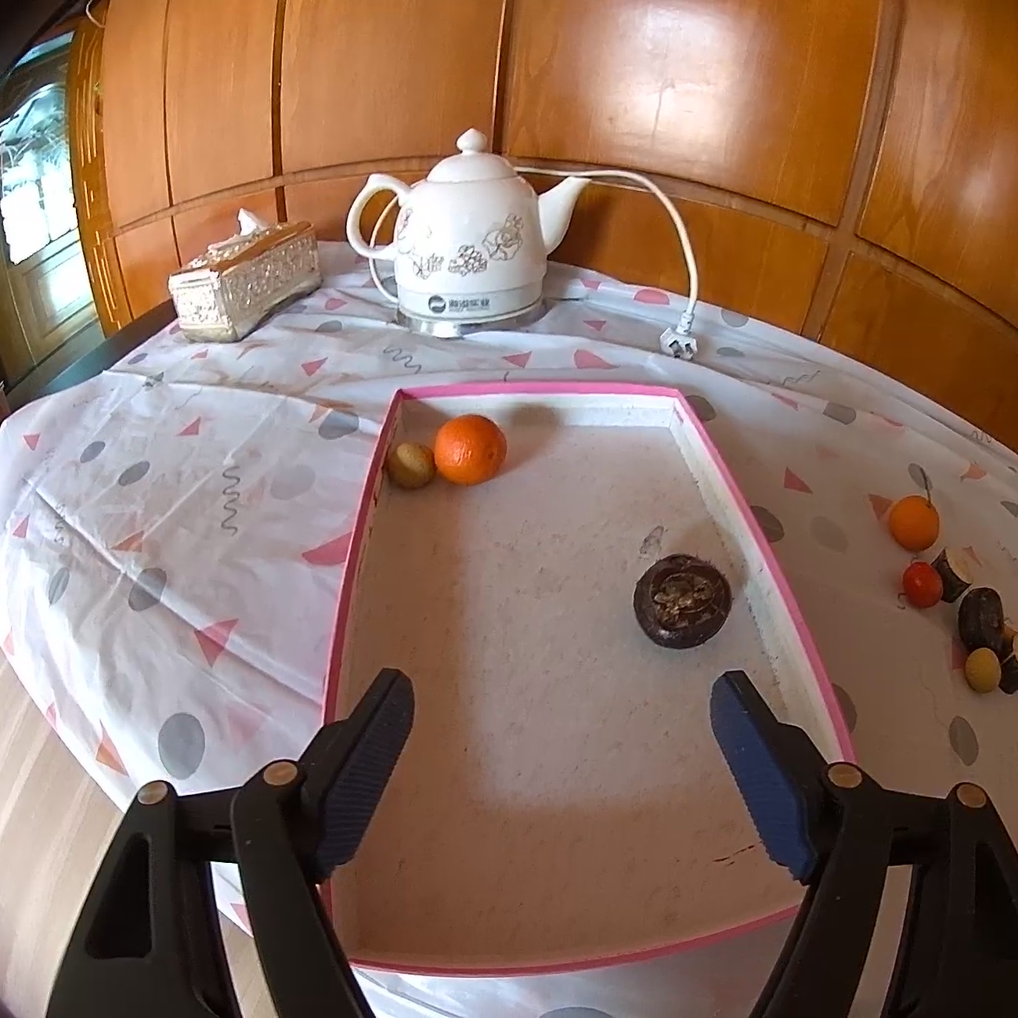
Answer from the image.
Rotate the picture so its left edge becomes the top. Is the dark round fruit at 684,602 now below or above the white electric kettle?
below
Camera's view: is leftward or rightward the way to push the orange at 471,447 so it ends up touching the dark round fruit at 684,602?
rightward
